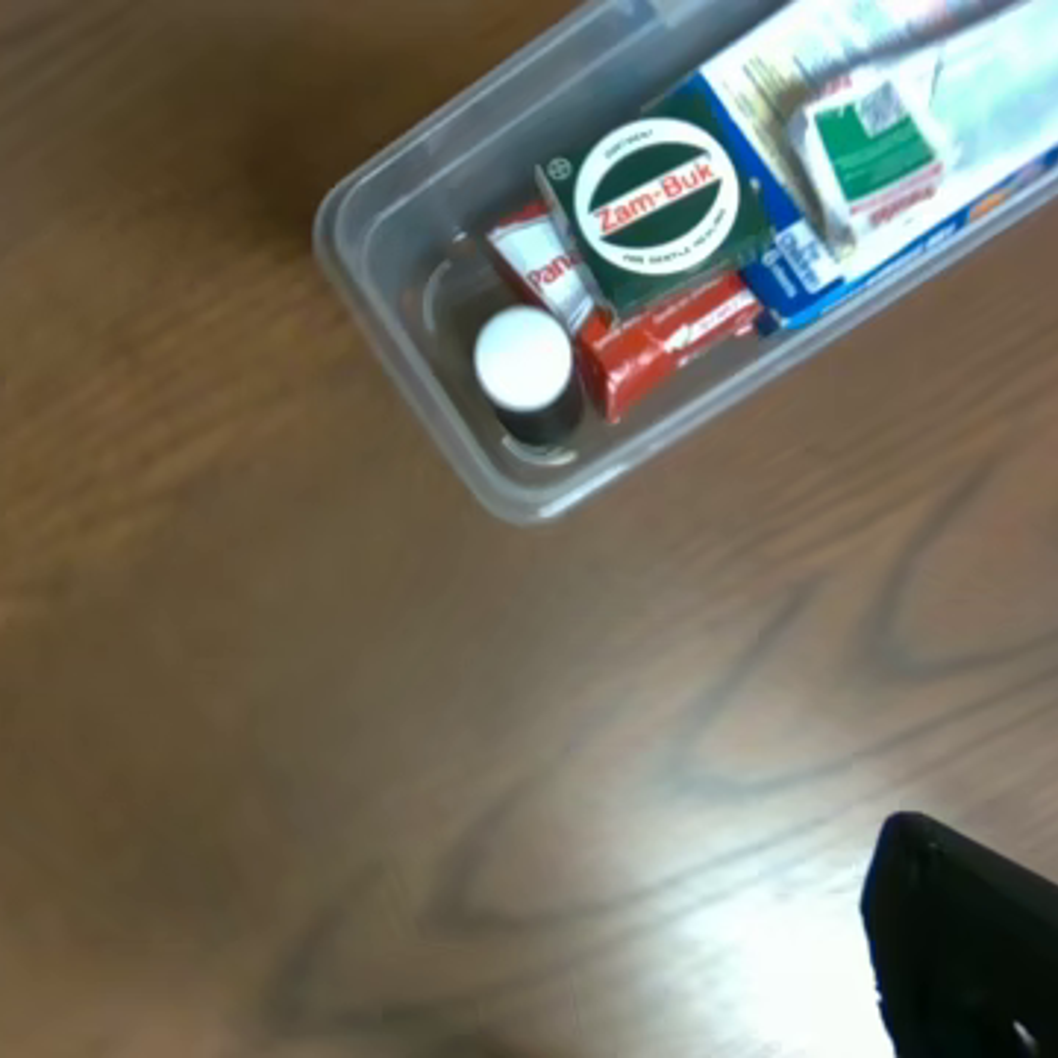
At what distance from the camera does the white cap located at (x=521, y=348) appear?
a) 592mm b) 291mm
b)

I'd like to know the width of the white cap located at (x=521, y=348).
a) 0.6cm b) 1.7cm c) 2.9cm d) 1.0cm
c)

